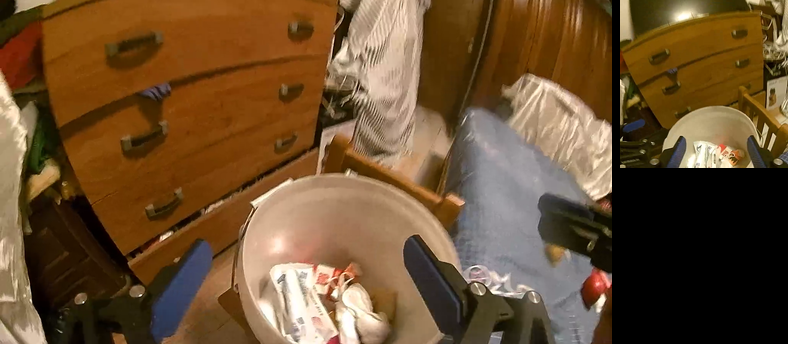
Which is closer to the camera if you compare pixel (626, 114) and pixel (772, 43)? That would be pixel (626, 114).
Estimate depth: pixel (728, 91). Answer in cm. It's 73.0 centimeters away.
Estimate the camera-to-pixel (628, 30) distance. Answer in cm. Roughly 73.8 centimeters from the viewpoint.
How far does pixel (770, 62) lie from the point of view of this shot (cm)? I'd estimate 78.6 centimeters.
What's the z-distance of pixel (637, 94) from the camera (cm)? About 60.7 centimeters from the camera.
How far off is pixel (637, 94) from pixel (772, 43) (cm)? 110.2 centimeters
